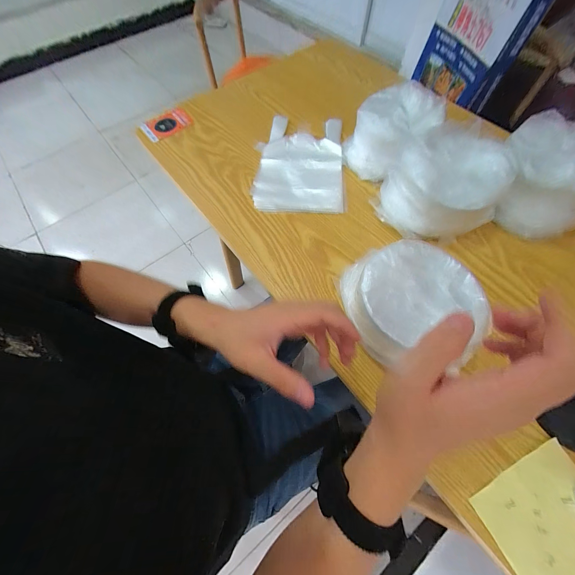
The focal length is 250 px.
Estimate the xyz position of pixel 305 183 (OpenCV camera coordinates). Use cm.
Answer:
(3.4, -20.1, 48.6)

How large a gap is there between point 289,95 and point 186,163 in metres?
0.39

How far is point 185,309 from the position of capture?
0.28 meters

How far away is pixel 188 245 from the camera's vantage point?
145.8cm

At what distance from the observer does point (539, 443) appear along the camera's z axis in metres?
0.30

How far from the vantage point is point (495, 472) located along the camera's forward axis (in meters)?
0.29

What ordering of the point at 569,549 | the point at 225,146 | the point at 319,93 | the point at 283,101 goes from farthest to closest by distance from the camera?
the point at 283,101 > the point at 319,93 > the point at 225,146 > the point at 569,549

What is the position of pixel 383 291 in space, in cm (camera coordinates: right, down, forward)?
(11.4, 0.5, 29.8)

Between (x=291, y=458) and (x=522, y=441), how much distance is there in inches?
12.98

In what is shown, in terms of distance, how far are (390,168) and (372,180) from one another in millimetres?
41

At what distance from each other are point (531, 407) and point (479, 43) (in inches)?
44.91

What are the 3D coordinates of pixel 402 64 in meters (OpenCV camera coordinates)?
(0.813, -1.583, 1.784)

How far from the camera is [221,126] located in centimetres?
58.7

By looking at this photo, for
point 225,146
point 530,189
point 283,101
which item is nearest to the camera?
point 530,189

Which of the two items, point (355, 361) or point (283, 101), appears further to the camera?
point (283, 101)

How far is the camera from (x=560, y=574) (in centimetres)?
25.3

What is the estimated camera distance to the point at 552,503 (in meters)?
0.28

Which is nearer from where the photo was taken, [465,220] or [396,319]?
[396,319]

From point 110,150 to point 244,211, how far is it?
2.31 meters

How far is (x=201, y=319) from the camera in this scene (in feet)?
0.89

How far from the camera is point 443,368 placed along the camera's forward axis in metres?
0.16

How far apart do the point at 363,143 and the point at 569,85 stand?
3.454ft

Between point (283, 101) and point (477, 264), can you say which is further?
point (283, 101)
